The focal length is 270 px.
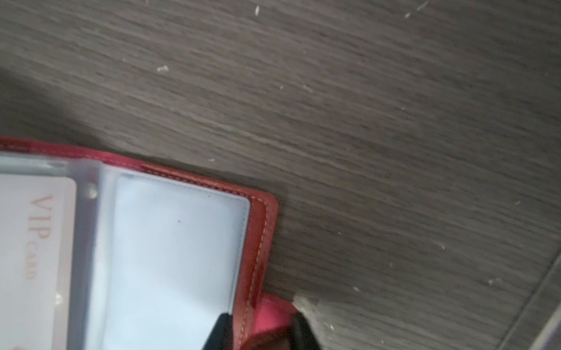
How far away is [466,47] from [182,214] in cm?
12.0

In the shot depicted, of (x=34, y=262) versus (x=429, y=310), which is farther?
(x=429, y=310)

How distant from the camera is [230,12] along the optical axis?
0.10 m

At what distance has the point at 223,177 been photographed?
10.8cm

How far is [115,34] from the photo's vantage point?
3.96 inches

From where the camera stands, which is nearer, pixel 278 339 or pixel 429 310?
pixel 278 339

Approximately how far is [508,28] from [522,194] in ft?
0.18

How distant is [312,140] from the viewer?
0.10 metres

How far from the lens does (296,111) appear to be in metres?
0.10

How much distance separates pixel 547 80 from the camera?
98mm

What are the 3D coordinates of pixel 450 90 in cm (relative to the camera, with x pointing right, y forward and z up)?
(6.2, 10.0, 2.9)

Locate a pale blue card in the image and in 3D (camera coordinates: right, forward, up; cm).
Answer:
(172, 283), at (-4.5, 10.9, -4.1)

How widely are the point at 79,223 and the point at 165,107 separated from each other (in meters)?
0.05

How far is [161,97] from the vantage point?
0.10 meters

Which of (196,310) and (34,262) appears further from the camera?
(196,310)

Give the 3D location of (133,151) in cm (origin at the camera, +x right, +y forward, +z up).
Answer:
(-6.0, 10.7, 0.9)

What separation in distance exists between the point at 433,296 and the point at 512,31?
9.7 cm

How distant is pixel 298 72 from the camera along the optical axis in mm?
100
